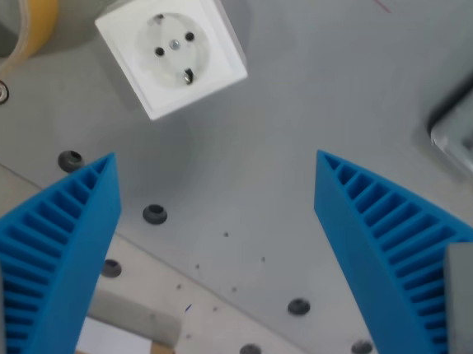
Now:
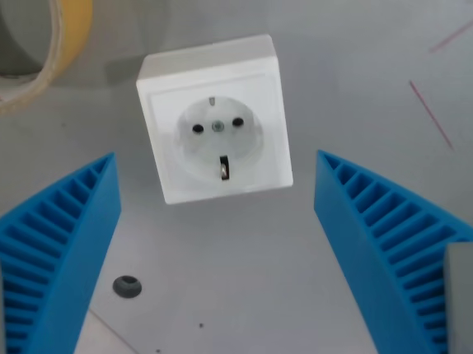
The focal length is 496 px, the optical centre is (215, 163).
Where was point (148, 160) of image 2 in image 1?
[137, 98]
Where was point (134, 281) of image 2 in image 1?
[161, 210]
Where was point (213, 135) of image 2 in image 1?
[174, 54]
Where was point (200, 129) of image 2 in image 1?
[162, 52]
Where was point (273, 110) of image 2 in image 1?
[209, 13]
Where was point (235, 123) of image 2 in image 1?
[187, 38]
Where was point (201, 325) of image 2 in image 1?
[227, 234]
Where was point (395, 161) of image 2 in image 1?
[346, 40]
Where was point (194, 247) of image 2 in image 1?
[198, 165]
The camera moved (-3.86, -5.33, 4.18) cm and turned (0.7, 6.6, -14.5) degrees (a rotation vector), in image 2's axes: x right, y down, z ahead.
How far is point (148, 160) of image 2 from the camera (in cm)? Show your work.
Same point in image 1: (137, 98)
Lens distortion: small
With the camera's turn undone = (137, 98) rotated by (-0.7, -6.6, 14.5) degrees = (97, 78)
Parallax in y = 78 − 160 = -82 px
Pixels from centre = 78 − 163 = -85 px
Depth = (focal length × move down − pixels from centre × move ahead) / parallax = (496 × (-5.33) − (-85) × 4.18) / (-82) = (-2643.68 − (-355.3)) / (-82) = -2288.38 / (-82) = 27.9 cm
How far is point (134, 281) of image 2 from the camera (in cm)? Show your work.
Same point in image 1: (161, 210)
Lens distortion: small
With the camera's turn undone = (161, 210) rotated by (-0.7, -6.6, 14.5) degrees = (92, 194)
Parallax in y = 194 − 281 = -87 px
Pixels from centre = 194 − 163 = 31 px
Depth = (focal length × move down − pixels from centre × move ahead) / parallax = (496 × (-5.33) − 31 × 4.18) / (-87) = (-2643.68 − 129.58) / (-87) = -2773.26 / (-87) = 31.9 cm
